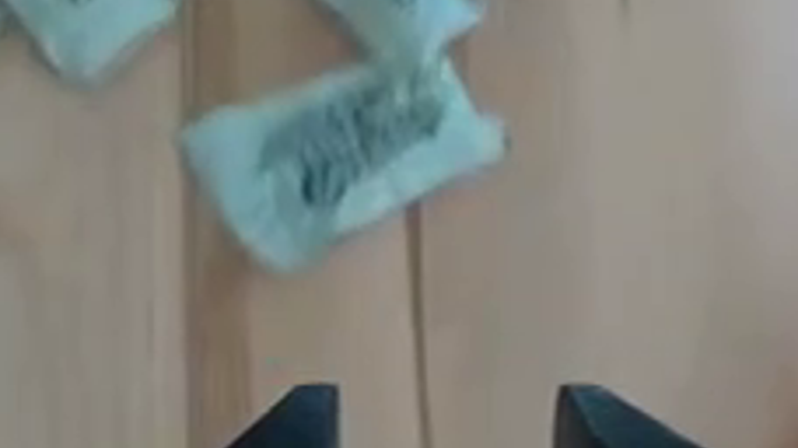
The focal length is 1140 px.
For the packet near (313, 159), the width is 3.0 cm.
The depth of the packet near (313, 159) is 21.7 cm.
